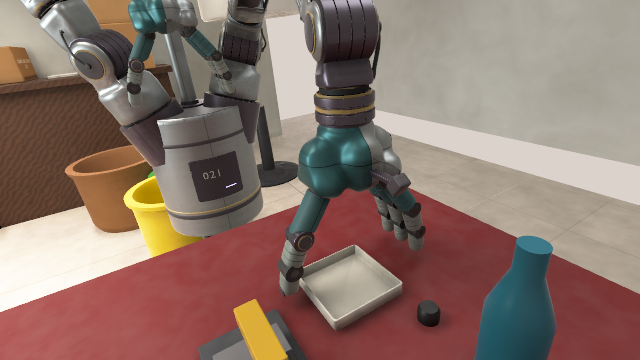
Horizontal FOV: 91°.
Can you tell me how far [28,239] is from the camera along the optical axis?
7.651 ft

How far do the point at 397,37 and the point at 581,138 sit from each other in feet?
8.15

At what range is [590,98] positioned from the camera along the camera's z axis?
2.63m

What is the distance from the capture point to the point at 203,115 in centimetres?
92.9

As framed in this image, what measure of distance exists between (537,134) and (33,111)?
14.301ft

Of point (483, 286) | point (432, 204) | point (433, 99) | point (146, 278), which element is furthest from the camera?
point (433, 99)

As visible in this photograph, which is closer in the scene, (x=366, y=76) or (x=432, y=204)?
(x=366, y=76)

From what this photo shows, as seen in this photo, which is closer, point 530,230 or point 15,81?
point 530,230

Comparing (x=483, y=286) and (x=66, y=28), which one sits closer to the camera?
(x=483, y=286)

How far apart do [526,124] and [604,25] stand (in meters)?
0.96

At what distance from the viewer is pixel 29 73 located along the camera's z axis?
8.581ft

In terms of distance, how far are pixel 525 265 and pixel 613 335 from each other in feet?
0.93

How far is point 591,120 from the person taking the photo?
8.747ft

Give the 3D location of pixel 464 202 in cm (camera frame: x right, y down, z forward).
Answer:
(102.5, 16.0, 223.4)

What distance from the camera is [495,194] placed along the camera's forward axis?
229.5 cm

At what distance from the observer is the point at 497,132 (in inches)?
134.34

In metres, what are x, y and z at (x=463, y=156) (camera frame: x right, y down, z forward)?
(1.363, -0.223, 2.992)

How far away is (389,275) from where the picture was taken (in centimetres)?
52.2

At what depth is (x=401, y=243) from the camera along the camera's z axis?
623 millimetres

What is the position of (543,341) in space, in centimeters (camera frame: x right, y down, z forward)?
(19.5, 14.1, 27.4)

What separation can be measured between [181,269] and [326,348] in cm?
33.8

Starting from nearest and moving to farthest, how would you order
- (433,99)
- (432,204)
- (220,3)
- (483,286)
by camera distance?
(483,286) → (432,204) → (220,3) → (433,99)

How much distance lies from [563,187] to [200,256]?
8.560ft
